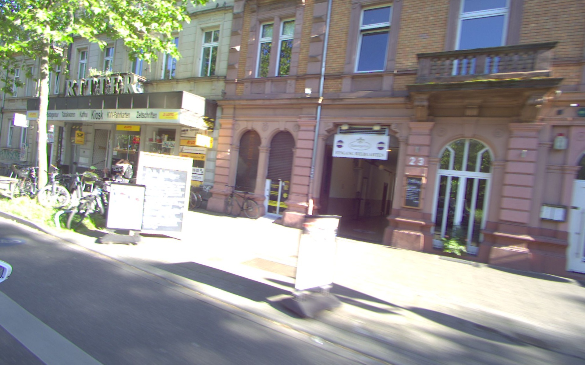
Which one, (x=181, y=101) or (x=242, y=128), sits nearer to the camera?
(x=181, y=101)

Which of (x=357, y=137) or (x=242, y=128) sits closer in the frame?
(x=357, y=137)

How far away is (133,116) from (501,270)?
1334cm

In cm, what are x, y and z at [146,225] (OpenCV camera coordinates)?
(-325, 74, 661)

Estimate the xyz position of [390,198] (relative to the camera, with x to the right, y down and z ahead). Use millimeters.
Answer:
(7739, 604, 24103)

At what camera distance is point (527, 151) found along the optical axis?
25.2 feet

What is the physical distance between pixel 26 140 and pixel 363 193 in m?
22.4

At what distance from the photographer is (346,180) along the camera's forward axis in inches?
582

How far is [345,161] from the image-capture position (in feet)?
46.9

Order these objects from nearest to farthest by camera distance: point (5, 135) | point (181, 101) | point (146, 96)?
point (181, 101)
point (146, 96)
point (5, 135)

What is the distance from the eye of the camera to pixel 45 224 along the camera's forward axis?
644 cm

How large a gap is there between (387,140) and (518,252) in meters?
4.58

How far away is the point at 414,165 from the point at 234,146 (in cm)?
681

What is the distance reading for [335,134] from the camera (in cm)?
1047

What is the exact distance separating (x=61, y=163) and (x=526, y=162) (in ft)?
73.0

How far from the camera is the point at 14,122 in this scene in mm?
18445

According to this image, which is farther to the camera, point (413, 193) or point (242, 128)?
point (242, 128)

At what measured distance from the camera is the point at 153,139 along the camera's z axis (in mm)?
15003

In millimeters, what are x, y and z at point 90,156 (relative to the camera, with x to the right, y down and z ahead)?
(-11215, -1801, 16623)

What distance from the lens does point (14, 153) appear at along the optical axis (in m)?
20.8

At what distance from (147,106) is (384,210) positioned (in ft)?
58.6

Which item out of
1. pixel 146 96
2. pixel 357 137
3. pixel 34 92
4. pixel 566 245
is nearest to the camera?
pixel 566 245

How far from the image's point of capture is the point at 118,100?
1259cm
